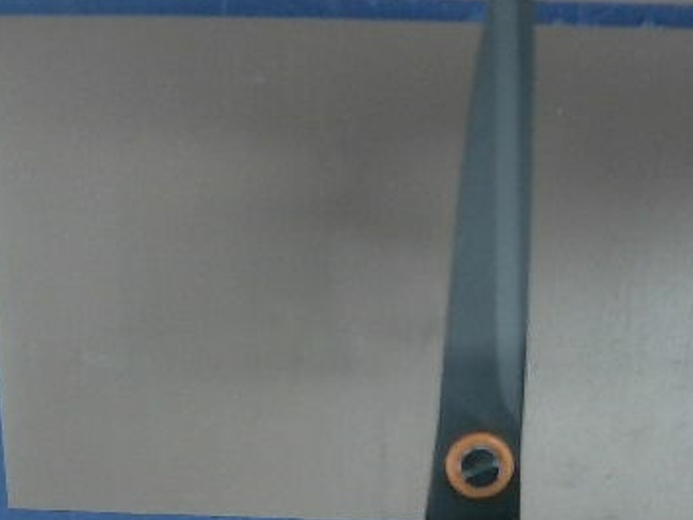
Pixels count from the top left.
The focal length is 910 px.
Query: i need the depth for the spot at pixel <110, 136>
In centimetres, please.
Result: The estimated depth of the spot at pixel <110, 136> from the camera is 41.9 cm.
Query: Where along the depth axis is the spot at pixel <226, 212>, counting from the camera in centimetres?
Result: The distance from the camera to the spot at pixel <226, 212> comes out to 41.8 cm.
Query: What distance separates the spot at pixel <250, 59> from the camera in centimetres?
Result: Looking through the camera, the spot at pixel <250, 59> is about 40.8 cm away.
Query: Roughly how far is the spot at pixel <110, 136> from the spot at pixel <226, 212> in the actual scene in centimetres?
Result: As the crow flies, the spot at pixel <110, 136> to the spot at pixel <226, 212> is 6.1 cm.
Query: If I drew a straight line from the spot at pixel <436, 515> to the spot at pixel <193, 230>, how long would it be in centimetres?
Result: The spot at pixel <436, 515> and the spot at pixel <193, 230> are 29.6 cm apart.
Query: Depth estimate for the spot at pixel <436, 515>, please. In centimetres, please.
Result: From the lens, the spot at pixel <436, 515> is about 14.1 cm away.
